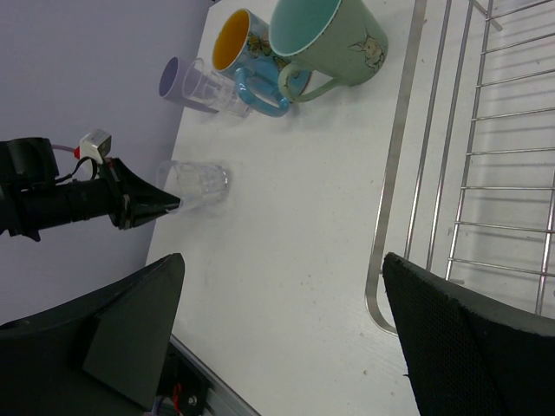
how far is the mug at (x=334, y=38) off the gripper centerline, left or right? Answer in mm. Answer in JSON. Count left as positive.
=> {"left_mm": -49}
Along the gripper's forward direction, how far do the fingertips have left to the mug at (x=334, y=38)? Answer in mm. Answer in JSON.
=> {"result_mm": 259}
